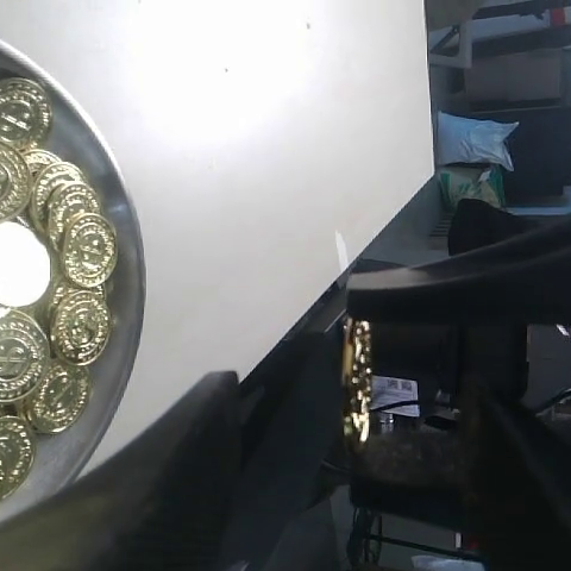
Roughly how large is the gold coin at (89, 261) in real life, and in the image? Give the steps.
Physical span: about 3.3 cm
Endpoints: (89, 213), (89, 287)
Span in pixels = 287 - 213 = 74 px
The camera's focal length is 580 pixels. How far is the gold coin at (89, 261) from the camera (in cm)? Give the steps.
Depth = focal length * physical span / span in pixels = 580 * 3.3 / 74 = 25.9 cm
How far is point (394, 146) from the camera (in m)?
0.708
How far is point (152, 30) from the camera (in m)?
0.319
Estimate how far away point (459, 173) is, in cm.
383.9
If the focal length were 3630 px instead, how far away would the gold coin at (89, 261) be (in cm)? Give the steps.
Depth = focal length * physical span / span in pixels = 3630 * 3.3 / 74 = 161.9 cm
